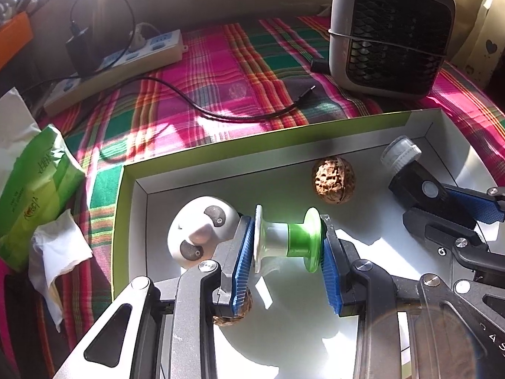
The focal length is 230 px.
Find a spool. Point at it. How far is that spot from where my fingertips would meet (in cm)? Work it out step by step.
Where the fingertips would meet: pixel (283, 223), depth: about 13.1 cm
Spool: pixel (291, 240), depth: about 10.1 cm
Forward = object depth - fingertip depth = 10.1 - 13.1 = -3.0 cm
Right of the fingertips: about 0.4 cm
Down from the fingertips: about 0.0 cm
Total distance = sqrt(forward^2 + right^2 + down^2) = sqrt((-3.0)^2 + 0.4^2 + 0.0^2) = 3.0 cm
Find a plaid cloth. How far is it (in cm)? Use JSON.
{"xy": [242, 69], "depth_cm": 24.2}
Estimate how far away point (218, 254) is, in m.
0.09
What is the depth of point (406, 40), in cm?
15.6
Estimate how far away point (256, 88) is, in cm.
21.6
